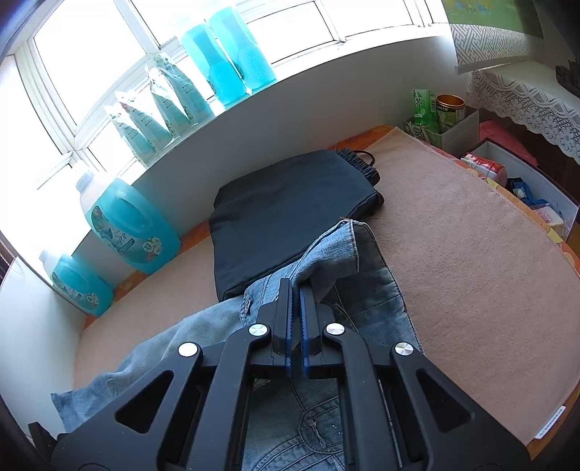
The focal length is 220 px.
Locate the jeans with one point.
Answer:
(168, 338)

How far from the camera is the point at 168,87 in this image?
15.51 inches

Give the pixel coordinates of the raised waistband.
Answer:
[334,254]

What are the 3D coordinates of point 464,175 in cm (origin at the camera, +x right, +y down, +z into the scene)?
(26.2, -8.2, 25.4)

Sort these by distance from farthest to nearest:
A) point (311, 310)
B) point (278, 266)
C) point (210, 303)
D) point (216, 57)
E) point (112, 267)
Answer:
point (112, 267), point (216, 57), point (210, 303), point (278, 266), point (311, 310)

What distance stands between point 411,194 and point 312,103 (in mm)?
263

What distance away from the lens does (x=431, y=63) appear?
368mm

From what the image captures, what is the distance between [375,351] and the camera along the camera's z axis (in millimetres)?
67

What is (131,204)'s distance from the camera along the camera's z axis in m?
0.366

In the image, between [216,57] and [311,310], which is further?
[216,57]

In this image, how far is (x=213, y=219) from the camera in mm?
373

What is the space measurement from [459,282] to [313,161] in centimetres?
28.9

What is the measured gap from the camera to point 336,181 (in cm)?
29.5

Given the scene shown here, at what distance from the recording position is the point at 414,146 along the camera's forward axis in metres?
0.345

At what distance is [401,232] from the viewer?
24.8 cm

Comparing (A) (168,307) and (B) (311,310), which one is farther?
(A) (168,307)

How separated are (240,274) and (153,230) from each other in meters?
0.269

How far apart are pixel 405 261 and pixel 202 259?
0.325 m

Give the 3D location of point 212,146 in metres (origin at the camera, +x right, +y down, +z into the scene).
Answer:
(-0.152, -0.162, 0.395)
